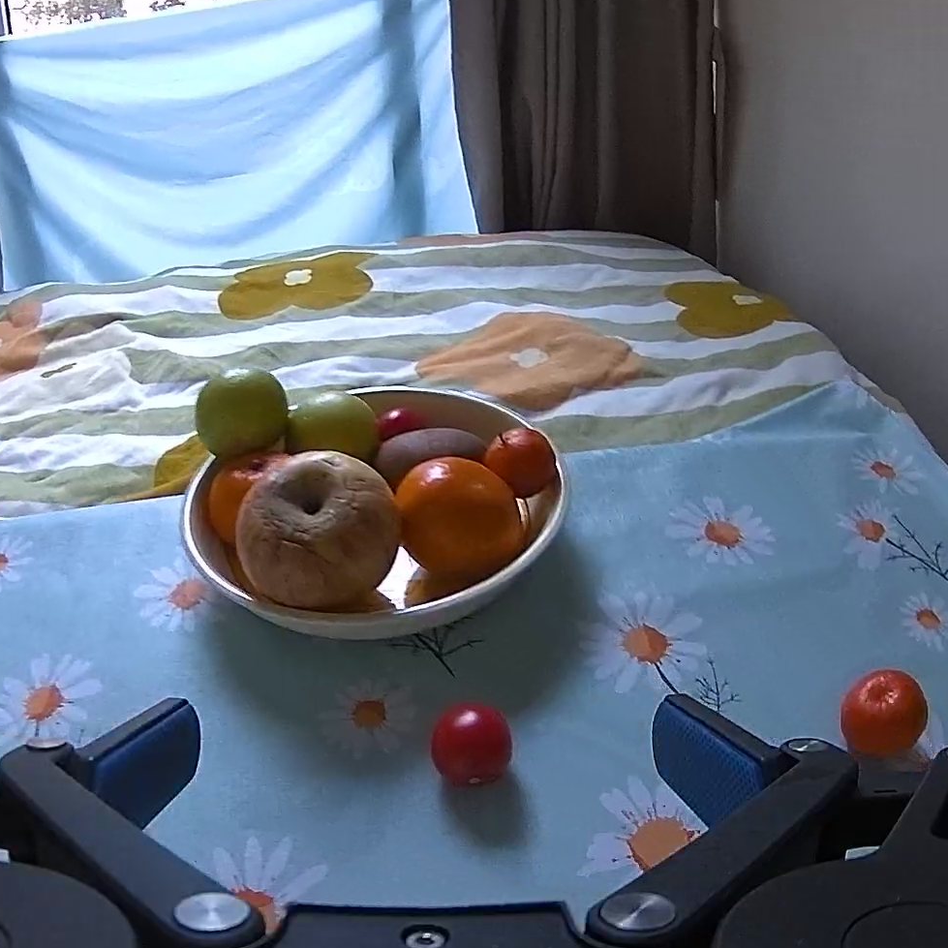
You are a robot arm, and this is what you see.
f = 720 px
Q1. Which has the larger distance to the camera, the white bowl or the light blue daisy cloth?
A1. The light blue daisy cloth

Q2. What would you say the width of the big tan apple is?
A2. 0.07 m

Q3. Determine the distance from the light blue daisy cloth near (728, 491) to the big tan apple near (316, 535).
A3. 0.26 m

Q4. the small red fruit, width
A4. 0.03 m

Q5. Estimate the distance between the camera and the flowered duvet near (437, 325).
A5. 1.04 m

